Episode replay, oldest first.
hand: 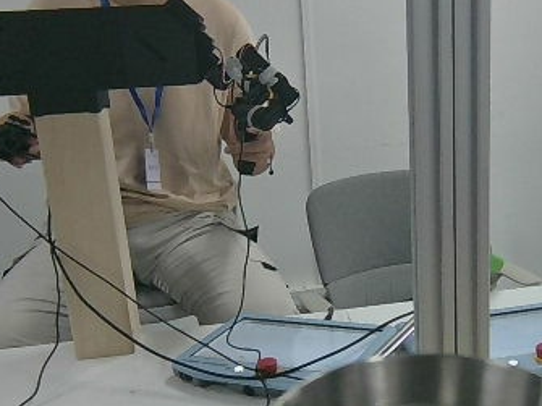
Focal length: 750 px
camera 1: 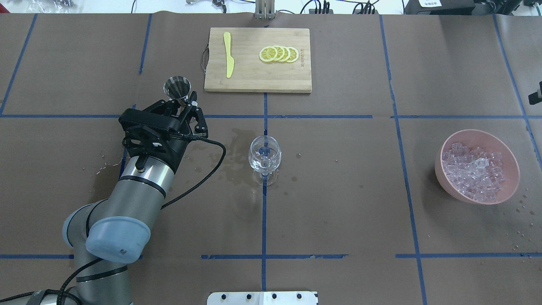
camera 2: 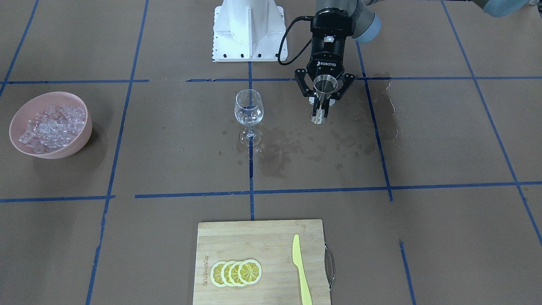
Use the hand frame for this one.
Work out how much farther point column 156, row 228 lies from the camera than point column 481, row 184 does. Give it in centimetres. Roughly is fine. 106
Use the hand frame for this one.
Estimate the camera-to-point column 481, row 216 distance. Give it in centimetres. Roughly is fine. 60
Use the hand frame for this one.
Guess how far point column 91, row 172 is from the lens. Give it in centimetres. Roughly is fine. 121
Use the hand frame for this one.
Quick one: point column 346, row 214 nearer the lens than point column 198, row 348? No.
